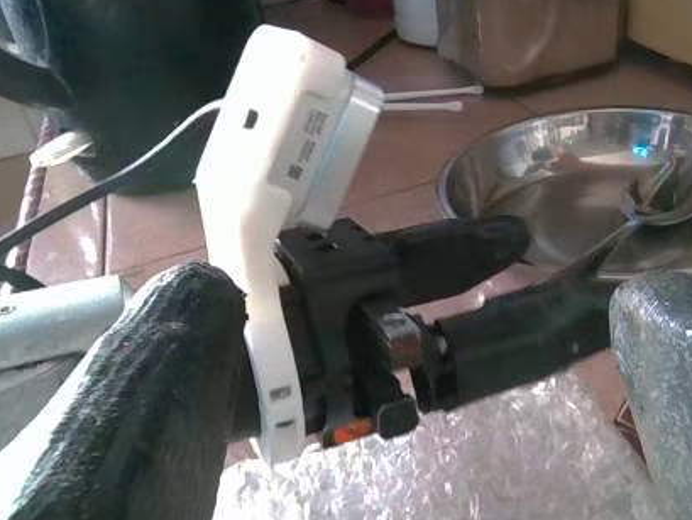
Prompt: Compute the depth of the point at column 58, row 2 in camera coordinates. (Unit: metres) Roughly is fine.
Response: ~0.40 m

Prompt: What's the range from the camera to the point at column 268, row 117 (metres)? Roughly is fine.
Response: ~0.17 m

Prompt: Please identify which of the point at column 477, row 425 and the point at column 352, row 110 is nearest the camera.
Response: the point at column 352, row 110

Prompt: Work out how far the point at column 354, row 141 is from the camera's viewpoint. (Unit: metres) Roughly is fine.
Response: ~0.18 m

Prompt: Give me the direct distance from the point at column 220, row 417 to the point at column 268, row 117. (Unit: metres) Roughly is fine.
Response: ~0.10 m

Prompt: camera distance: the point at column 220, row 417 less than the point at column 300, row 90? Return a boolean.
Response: true

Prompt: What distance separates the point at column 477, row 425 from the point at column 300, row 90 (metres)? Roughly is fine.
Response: ~0.12 m

